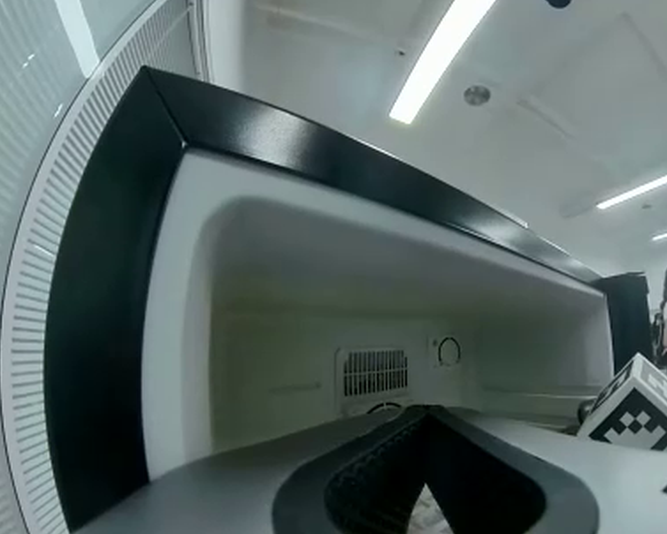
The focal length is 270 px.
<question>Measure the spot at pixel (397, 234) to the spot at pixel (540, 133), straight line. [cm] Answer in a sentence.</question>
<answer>The spot at pixel (397, 234) and the spot at pixel (540, 133) sit about 355 centimetres from each other.</answer>
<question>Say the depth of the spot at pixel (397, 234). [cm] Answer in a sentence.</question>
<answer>Along the camera's viewing axis, the spot at pixel (397, 234) is 9 centimetres out.</answer>
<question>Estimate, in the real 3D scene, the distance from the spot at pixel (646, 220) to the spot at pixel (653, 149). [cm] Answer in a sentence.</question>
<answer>The spot at pixel (653, 149) lies at a distance from the spot at pixel (646, 220) of about 166 centimetres.</answer>
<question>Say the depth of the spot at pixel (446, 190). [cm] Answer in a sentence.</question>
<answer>Judging by eye, the spot at pixel (446, 190) is 10 centimetres from the camera.</answer>
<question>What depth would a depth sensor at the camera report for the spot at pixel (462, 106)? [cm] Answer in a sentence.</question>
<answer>In camera coordinates, the spot at pixel (462, 106) has a depth of 235 centimetres.</answer>
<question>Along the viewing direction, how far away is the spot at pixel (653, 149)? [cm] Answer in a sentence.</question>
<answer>Seen from the camera, the spot at pixel (653, 149) lies at a depth of 167 centimetres.</answer>
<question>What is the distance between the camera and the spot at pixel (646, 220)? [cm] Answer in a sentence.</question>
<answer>From where the picture was taken, the spot at pixel (646, 220) is about 248 centimetres away.</answer>
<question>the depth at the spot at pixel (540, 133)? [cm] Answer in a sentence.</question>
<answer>The spot at pixel (540, 133) is at a depth of 230 centimetres.</answer>
